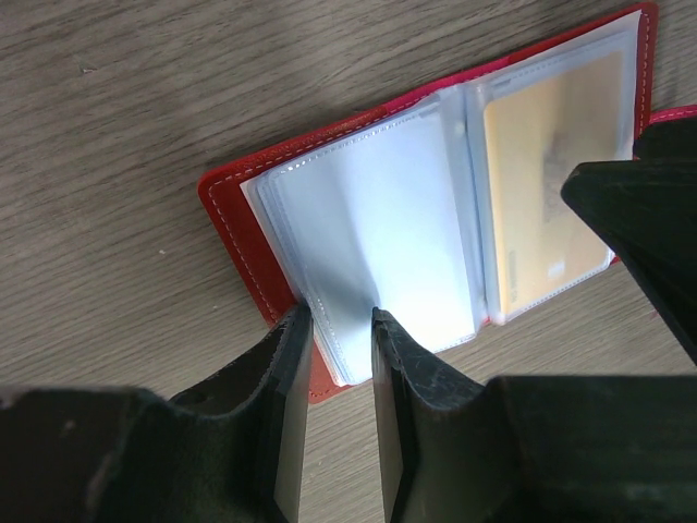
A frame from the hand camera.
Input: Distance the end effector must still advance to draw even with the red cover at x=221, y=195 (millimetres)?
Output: 11 mm
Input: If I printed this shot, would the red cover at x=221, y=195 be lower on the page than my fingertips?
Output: no
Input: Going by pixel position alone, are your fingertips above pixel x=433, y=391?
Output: yes
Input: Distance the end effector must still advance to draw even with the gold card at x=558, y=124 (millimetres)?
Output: 43 mm
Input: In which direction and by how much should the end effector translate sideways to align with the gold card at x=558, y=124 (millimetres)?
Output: 73 mm to the right
